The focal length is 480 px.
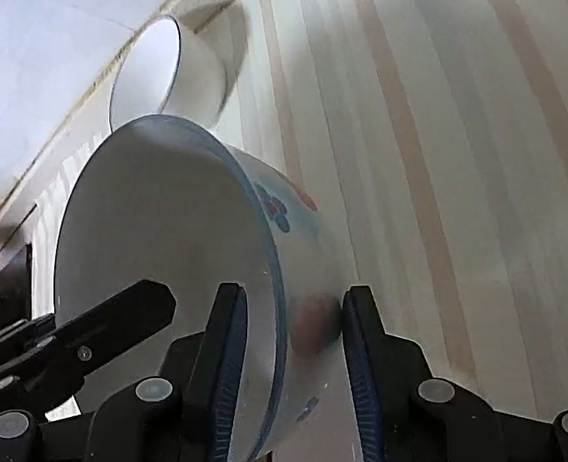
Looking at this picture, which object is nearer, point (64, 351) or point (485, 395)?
point (64, 351)

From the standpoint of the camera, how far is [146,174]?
0.151m

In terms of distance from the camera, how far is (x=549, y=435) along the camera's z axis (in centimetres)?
6.8

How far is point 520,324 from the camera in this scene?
0.194 m

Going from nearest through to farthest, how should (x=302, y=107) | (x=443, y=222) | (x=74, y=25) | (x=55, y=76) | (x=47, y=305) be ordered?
(x=443, y=222), (x=302, y=107), (x=74, y=25), (x=55, y=76), (x=47, y=305)

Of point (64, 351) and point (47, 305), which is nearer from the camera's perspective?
point (64, 351)

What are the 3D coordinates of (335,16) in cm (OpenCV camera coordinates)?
(3.5, -14.2, 29.7)

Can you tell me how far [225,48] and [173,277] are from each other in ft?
0.880

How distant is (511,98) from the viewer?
8.16 inches

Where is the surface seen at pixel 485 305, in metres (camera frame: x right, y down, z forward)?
(0.093, 0.037, 0.208)

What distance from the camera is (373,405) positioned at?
0.080 metres

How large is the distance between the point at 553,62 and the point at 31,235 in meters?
0.752

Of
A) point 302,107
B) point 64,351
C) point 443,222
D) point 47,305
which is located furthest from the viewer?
point 47,305

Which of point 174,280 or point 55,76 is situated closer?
point 174,280

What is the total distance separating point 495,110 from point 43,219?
0.658 meters

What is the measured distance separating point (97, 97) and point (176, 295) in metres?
0.392

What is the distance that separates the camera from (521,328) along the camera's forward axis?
0.194 m

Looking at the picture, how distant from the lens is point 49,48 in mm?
415

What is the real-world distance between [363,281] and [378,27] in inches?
6.00

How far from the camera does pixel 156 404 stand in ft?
0.249

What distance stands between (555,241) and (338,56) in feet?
0.589

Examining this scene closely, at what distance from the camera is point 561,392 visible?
0.175 meters

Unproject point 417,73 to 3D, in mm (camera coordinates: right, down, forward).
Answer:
(74, -86, 248)
